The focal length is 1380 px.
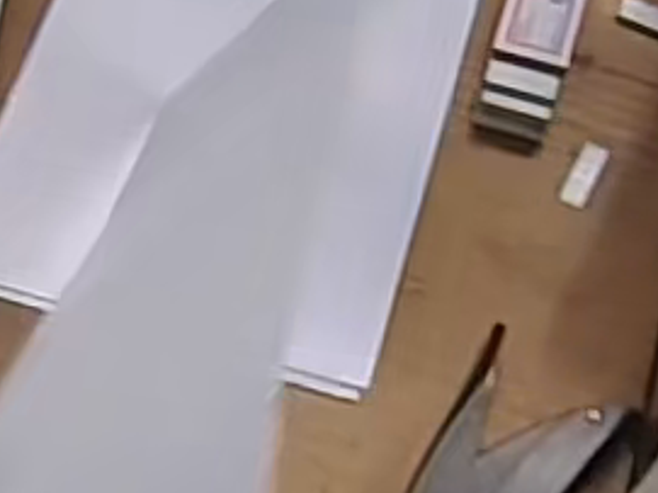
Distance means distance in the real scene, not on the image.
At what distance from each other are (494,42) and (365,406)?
7.75 inches

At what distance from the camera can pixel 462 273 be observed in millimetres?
656

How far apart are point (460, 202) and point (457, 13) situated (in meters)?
0.102

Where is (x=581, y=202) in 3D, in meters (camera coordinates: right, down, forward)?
(0.121, -0.021, 0.670)

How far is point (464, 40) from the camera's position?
69.5cm

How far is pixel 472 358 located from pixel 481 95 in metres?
0.135

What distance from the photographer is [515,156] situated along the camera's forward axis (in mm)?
680

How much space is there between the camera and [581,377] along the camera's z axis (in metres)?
0.627

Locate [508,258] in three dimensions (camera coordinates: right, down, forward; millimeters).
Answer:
(85, 6, 660)

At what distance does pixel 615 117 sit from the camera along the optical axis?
687mm

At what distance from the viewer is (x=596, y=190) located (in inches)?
26.49

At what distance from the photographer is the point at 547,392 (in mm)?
626

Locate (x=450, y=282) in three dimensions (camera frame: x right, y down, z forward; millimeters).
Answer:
(57, 17, 654)

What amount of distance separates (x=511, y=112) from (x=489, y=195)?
4.4 cm

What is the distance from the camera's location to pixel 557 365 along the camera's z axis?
63.3cm

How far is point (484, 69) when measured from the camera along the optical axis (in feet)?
2.258
